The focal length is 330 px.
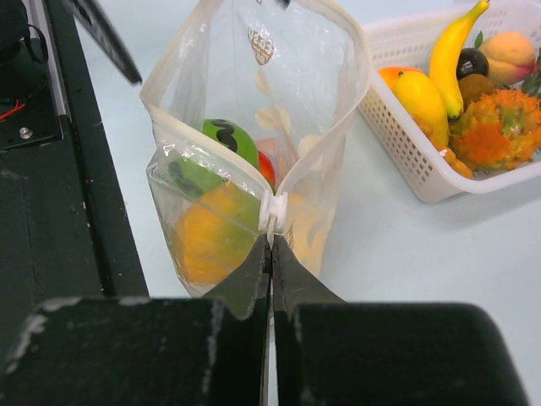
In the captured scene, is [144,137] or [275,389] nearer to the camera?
[275,389]

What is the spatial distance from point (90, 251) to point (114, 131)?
17.2cm

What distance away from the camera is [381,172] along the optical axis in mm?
445

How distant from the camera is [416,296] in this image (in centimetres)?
36.9

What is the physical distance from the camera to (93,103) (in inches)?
18.30

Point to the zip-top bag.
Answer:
[254,76]

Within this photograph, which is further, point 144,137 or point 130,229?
point 144,137

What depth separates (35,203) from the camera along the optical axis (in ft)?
1.243

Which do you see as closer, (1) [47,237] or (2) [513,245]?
(1) [47,237]

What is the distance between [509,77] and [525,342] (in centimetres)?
37.3

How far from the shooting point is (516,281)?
1.269ft

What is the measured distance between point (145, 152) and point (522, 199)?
0.507m

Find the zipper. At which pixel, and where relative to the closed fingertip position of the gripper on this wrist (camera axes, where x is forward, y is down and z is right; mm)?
(272, 210), offset (-16, -15, 0)

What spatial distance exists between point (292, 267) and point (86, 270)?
325mm

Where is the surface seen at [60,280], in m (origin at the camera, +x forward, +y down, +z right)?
(0.342, 0.079, -0.224)

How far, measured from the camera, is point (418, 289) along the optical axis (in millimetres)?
373

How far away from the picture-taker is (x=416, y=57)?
487 millimetres

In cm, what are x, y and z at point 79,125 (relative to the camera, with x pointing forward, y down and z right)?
(44.7, -10.8, -26.6)

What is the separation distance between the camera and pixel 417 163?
387mm
